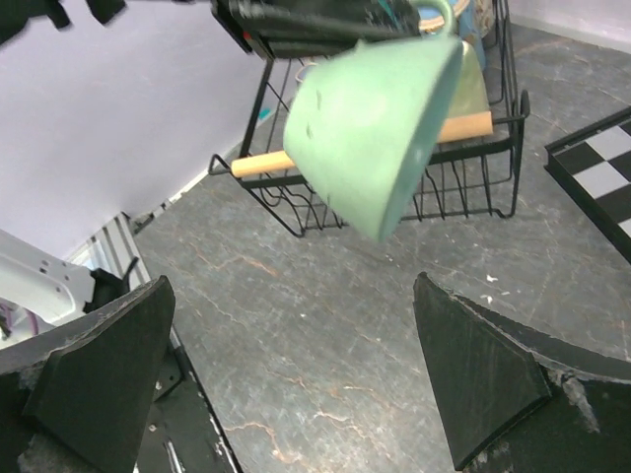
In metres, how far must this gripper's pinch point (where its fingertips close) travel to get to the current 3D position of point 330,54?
0.137

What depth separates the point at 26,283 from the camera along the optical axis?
43.0 centimetres

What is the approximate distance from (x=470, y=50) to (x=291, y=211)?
31.8 centimetres

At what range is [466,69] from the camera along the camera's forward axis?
0.506 meters

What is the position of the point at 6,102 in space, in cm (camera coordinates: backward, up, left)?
(-61.4, 20.1, 46.3)

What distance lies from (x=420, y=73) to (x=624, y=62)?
554 millimetres

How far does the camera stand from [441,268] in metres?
0.508

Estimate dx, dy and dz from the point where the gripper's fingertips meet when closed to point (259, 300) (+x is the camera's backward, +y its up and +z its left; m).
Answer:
(-0.436, -0.070, 0.069)

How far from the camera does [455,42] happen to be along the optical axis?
17.6 centimetres

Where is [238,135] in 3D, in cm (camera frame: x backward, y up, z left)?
(-87.7, 20.9, 16.1)

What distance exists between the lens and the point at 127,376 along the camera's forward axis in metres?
0.107

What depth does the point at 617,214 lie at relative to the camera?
42.6cm

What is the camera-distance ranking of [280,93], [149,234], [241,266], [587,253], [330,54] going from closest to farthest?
[330,54], [587,253], [241,266], [149,234], [280,93]

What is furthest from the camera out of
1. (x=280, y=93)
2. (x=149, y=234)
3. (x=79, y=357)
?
(x=280, y=93)

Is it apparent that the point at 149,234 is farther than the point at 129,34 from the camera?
Yes

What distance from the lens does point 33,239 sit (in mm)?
758

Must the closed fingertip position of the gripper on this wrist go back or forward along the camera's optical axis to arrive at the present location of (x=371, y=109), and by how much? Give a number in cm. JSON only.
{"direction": "forward", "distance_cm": 2.2}

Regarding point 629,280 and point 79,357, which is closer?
point 79,357

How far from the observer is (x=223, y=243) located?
671 millimetres

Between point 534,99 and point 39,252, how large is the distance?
2.116 ft

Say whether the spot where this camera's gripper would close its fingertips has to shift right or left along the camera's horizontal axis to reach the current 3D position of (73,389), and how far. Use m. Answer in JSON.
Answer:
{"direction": "left", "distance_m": 0.039}

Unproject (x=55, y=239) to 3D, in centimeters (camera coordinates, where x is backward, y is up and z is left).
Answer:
(-78.2, -0.6, 49.2)

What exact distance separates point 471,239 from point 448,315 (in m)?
0.421

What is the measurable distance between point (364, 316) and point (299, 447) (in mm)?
163

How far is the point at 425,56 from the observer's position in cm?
17.0

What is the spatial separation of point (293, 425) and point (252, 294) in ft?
0.615

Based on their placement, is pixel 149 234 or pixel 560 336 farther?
pixel 149 234
